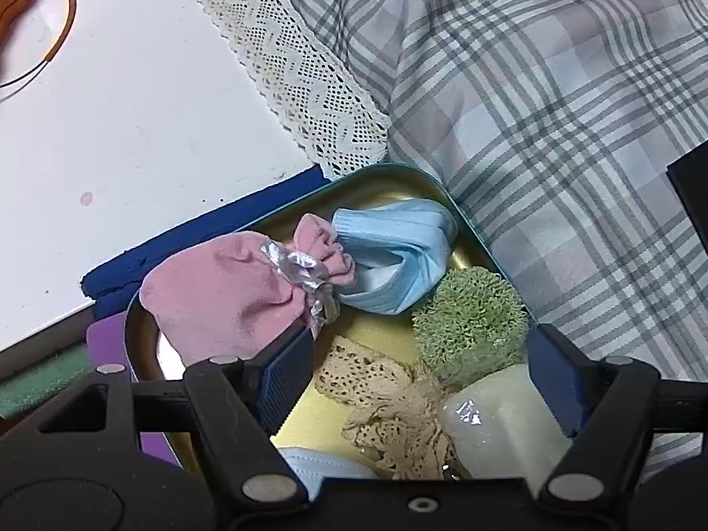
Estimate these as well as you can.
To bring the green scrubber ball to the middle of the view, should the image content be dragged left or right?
left
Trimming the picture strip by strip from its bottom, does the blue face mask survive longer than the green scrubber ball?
yes
